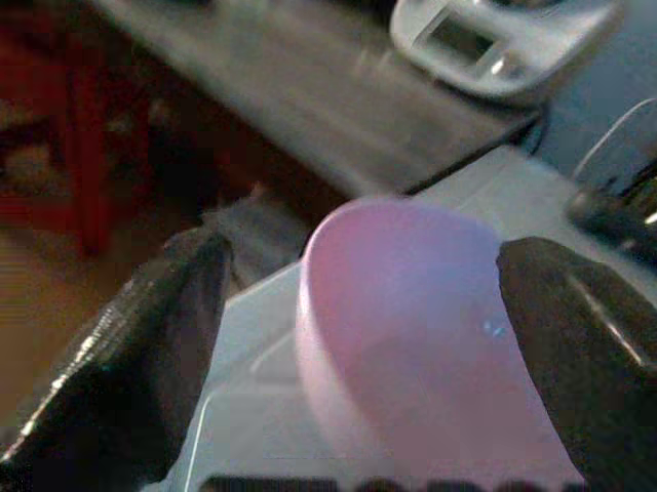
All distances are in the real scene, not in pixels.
How far would I have to move to get from the point at (624,316) to the point at (139,141) in a straight line? 1.008m.
Estimate, in the real 3D scene, the distance from the point at (498,177) to the point at (553,58). 0.252m.
The point at (192,260) from the point at (182,344), distance? 0.016m.
Which lies at a shorter distance from the camera: the point at (624,316) or the point at (498,177)? The point at (624,316).
Is the point at (416,146) set back farther from the camera than the point at (553,58)? Nope.
How far does the point at (182,344) lie from the point of view of this shot? 0.069m.
Give the depth of the point at (139,141) relative to the camera. 0.928m.
